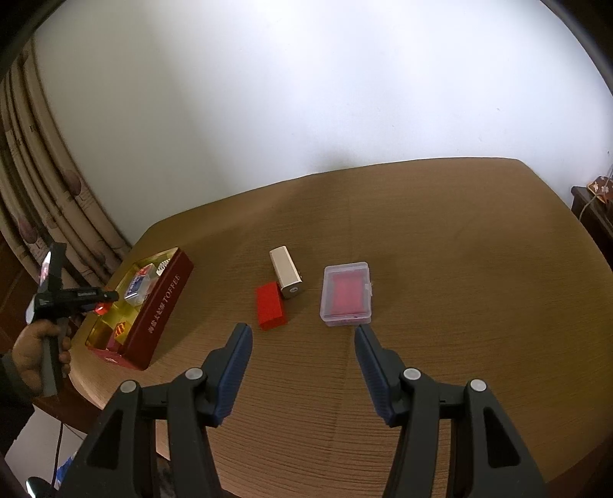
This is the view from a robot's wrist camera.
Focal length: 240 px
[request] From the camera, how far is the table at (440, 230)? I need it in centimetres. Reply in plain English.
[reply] From the lens, the table at (440, 230) is about 28.7 centimetres away.
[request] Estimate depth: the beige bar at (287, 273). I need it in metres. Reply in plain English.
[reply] The beige bar at (287, 273) is at a depth of 0.295 metres.
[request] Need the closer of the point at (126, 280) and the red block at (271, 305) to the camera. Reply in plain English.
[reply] Between the point at (126, 280) and the red block at (271, 305), the one that comes first in depth is the red block at (271, 305).
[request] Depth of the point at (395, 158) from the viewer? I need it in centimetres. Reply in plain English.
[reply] The point at (395, 158) appears at a camera distance of 47.4 centimetres.
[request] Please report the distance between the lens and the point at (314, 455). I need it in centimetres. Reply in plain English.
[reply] The distance from the camera to the point at (314, 455) is 14.9 centimetres.
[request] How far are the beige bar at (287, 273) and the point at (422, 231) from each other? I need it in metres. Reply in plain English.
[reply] The estimated distance from the point at (422, 231) to the beige bar at (287, 273) is 0.195 metres.
